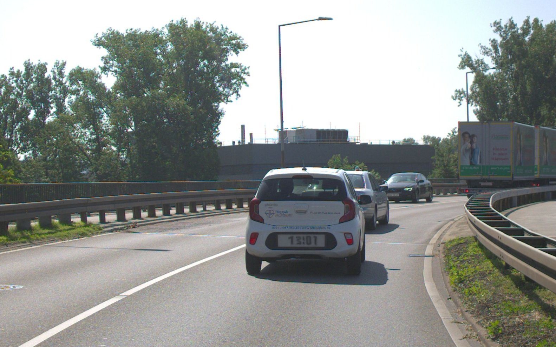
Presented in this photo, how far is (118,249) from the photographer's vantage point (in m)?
20.6

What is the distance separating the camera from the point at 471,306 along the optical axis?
12121 millimetres

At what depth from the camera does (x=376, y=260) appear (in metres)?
18.9

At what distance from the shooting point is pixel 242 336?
1038cm

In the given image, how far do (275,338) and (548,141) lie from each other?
2048 inches

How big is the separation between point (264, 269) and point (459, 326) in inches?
207

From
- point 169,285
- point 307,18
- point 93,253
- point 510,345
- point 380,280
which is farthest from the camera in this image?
point 307,18

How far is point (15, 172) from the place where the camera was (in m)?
31.8

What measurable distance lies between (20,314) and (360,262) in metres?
5.55

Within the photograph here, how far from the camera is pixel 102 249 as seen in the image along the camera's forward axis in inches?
805

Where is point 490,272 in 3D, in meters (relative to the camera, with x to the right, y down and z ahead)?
(2.56, 1.19, 14.53)

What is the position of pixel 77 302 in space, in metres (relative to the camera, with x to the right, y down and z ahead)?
(-2.12, 1.35, 12.69)

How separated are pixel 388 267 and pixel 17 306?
22.5 feet

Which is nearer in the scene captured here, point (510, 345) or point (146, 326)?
point (510, 345)

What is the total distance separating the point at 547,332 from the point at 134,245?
42.8 ft

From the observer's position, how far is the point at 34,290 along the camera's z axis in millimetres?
13816

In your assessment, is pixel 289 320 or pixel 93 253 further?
pixel 93 253

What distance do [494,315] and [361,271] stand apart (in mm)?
4729

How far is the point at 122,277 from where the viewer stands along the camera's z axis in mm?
15642

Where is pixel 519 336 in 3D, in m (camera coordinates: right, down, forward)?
(1.94, 1.31, 9.70)

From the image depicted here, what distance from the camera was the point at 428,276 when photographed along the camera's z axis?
1632 centimetres

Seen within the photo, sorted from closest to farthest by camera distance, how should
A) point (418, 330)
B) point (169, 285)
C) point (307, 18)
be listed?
point (418, 330) < point (169, 285) < point (307, 18)

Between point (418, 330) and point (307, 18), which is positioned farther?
point (307, 18)
